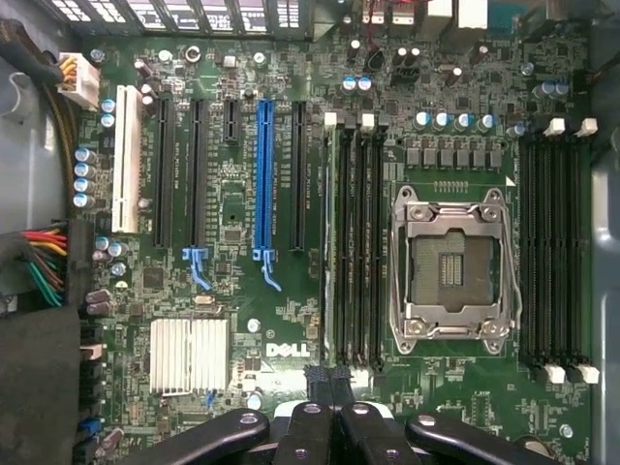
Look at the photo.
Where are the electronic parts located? They are on a green circuit board inside a computer case.
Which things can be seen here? Motherboard, CPU socket, memory slots, expansion slots, heatsink, cables, gripper
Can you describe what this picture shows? A dark robot gripper reaches over a green computer motherboard that has an empty processor socket, memory slots and expansion slots.
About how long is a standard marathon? A standard marathon is about 42.2 kilometres long.
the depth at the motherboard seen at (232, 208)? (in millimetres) 234
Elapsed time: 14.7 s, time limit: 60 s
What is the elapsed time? 14.7 s
